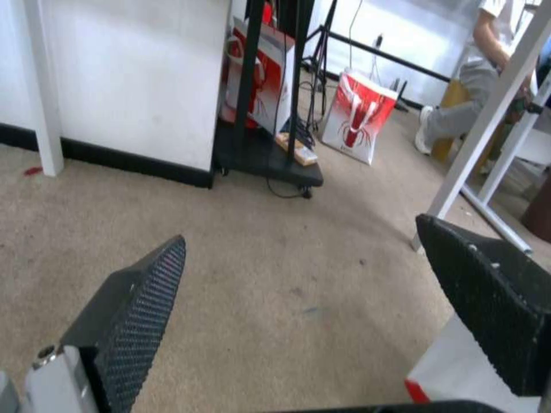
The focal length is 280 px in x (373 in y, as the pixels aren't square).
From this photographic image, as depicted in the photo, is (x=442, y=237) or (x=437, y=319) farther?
(x=437, y=319)

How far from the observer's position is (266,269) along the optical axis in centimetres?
73.1

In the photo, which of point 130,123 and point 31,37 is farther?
point 130,123

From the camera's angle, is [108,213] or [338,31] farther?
[338,31]

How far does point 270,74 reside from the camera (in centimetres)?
94.6

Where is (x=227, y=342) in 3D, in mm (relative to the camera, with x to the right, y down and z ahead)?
(-102, 199, 562)

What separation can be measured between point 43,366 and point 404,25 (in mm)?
3226

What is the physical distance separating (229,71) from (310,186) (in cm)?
43.3

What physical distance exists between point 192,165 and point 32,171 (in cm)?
41.4

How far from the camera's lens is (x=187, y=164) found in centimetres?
86.4

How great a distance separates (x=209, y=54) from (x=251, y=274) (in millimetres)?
452

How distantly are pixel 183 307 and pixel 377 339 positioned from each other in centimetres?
46.6

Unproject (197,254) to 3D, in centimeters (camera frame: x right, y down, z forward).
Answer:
(-20.1, 8.2, 69.9)

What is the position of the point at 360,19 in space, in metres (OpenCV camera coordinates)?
(0.785, -1.376, 2.612)

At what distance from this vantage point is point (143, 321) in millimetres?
82

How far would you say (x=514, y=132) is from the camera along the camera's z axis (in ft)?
4.47

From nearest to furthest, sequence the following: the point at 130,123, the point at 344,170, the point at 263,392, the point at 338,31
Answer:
the point at 263,392
the point at 130,123
the point at 344,170
the point at 338,31

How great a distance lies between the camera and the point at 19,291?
0.51 metres

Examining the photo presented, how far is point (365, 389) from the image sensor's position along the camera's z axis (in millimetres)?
582

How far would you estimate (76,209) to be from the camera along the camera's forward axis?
68.3cm

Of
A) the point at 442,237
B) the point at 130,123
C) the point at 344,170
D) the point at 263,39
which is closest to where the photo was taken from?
the point at 442,237

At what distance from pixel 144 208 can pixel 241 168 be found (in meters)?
0.33

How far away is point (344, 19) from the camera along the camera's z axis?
2604 millimetres
